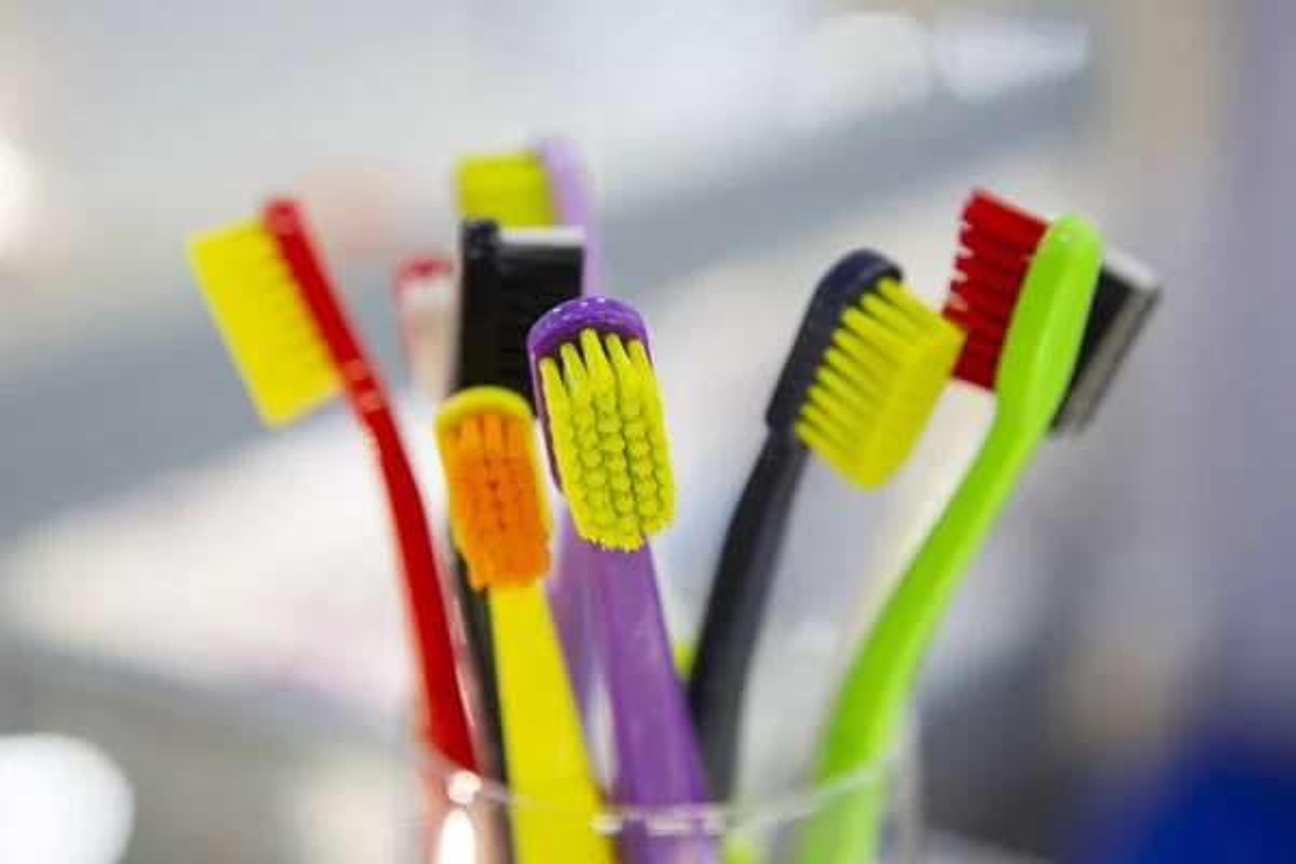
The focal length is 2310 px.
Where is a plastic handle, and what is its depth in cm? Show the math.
Location: (396, 489)
Endpoints: (292, 204), (474, 765)
Size in pixels = sqrt((474 - 292)**2 + (765 - 204)**2) = 590 px
Physical size ~ 7.1 cm
Distance = focal length * physical size / size in pixels = 2310 * 7.1 / 590 = 27.8 cm
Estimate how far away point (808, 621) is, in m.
0.313
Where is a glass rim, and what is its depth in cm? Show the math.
Location: (677, 813)
Endpoints: (422, 774), (897, 778)
Size in pixels = sqrt((897 - 422)**2 + (778 - 774)**2) = 475 px
Physical size ~ 5.8 cm
Distance = focal length * physical size / size in pixels = 2310 * 5.8 / 475 = 28.2 cm
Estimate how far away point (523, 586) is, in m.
0.257
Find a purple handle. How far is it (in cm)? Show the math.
Location: (571, 543)
Endpoints: (571, 141), (584, 716)
Size in pixels = sqrt((584 - 571)**2 + (716 - 141)**2) = 575 px
Physical size ~ 7.1 cm
Distance = focal length * physical size / size in pixels = 2310 * 7.1 / 575 = 28.5 cm
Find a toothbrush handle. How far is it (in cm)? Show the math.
Location: (741, 608)
Endpoints: (711, 793), (776, 443)
Size in pixels = sqrt((776 - 711)**2 + (793 - 443)**2) = 356 px
Physical size ~ 4.2 cm
Distance = focal length * physical size / size in pixels = 2310 * 4.2 / 356 = 27.3 cm
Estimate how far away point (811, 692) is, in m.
0.310
